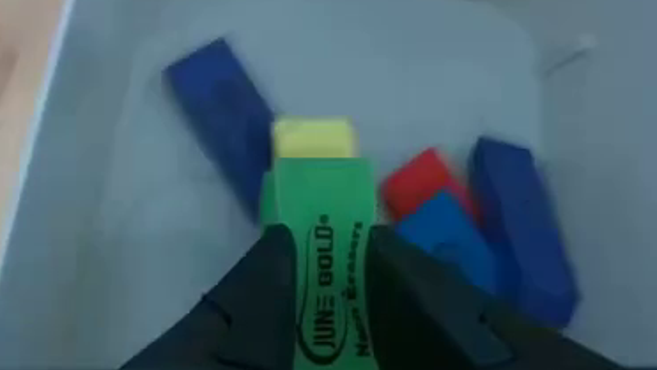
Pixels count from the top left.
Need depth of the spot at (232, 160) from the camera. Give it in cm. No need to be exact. Approximately 14 cm.
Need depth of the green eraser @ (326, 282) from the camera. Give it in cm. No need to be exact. Approximately 10 cm.
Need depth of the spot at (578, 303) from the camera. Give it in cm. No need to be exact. Approximately 15 cm.
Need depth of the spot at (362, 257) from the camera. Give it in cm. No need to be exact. Approximately 11 cm.
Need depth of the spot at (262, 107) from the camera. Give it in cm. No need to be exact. Approximately 14 cm.
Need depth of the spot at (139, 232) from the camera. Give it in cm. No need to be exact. Approximately 14 cm.
